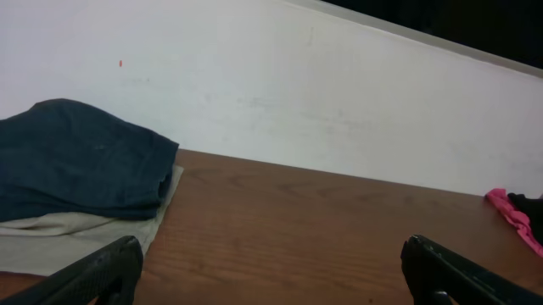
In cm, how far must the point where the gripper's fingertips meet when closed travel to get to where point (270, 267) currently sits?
33.2

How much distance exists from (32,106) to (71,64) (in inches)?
4.97

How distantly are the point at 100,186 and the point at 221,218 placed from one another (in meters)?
0.187

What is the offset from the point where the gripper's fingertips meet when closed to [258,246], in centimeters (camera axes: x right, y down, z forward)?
(-2.3, 11.3, 33.4)

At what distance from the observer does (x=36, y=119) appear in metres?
0.484

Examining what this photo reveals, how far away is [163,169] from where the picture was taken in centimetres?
44.8

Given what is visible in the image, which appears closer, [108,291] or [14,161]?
[108,291]

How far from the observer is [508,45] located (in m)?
0.614

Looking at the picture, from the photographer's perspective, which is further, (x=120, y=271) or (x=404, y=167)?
(x=404, y=167)

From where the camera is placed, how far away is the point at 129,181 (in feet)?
1.353

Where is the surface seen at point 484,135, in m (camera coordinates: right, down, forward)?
(0.540, -0.046, 0.700)

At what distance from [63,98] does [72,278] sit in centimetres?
61.6

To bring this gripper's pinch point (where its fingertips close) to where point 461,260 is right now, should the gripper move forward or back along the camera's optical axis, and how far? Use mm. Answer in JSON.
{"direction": "back", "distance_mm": 22}

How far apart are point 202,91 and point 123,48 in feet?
0.547

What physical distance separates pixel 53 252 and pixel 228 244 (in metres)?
0.219

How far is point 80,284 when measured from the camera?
65 millimetres

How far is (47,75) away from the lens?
53.7 cm

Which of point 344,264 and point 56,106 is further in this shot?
point 56,106

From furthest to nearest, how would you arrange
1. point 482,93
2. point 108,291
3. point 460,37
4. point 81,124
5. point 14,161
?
point 482,93 → point 460,37 → point 81,124 → point 14,161 → point 108,291

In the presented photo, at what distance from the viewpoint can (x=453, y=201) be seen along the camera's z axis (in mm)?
741

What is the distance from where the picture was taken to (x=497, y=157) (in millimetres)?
737

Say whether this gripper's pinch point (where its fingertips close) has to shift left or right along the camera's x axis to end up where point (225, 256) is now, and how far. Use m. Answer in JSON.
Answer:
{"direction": "left", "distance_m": 0.069}

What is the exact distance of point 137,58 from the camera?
0.540 m

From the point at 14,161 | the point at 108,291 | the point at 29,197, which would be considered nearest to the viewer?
the point at 108,291

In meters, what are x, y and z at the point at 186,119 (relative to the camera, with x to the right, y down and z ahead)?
(-0.193, -0.073, 0.608)

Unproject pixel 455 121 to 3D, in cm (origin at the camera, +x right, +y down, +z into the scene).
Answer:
(44.8, -7.8, 67.3)

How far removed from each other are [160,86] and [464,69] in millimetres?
666
